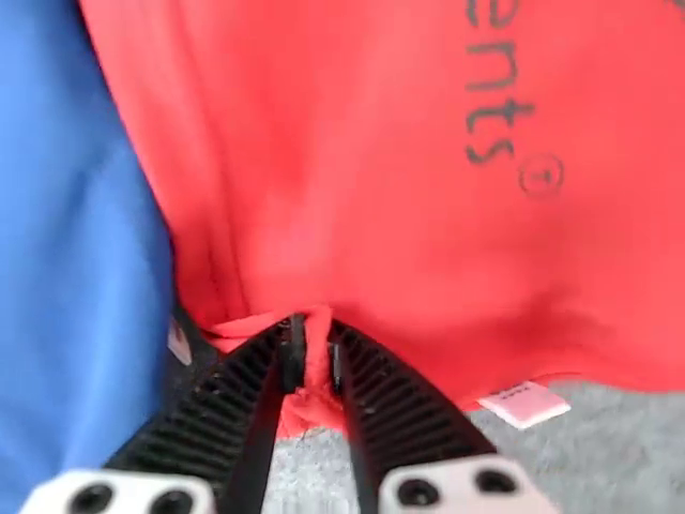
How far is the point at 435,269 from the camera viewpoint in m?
0.122

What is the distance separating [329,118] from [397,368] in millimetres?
57

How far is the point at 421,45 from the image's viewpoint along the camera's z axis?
4.17 inches

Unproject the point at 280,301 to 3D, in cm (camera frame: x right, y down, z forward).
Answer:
(-1.3, 1.3, 12.4)

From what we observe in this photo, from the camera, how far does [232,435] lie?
89 mm

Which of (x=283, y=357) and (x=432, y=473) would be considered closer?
(x=432, y=473)

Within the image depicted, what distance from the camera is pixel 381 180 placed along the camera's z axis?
0.112 metres

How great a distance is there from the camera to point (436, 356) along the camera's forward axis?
130 millimetres

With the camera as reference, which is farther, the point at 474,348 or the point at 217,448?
the point at 474,348

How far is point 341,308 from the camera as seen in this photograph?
126mm

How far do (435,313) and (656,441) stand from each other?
10.7 centimetres

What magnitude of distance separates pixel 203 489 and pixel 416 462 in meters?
0.034

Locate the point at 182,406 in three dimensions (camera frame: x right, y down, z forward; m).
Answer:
(-0.028, 0.030, 0.094)

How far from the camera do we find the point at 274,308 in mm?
125

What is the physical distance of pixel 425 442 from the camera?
85 mm

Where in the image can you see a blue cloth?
[64,278]

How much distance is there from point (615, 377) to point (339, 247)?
0.274ft

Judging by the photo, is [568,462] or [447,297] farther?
[568,462]
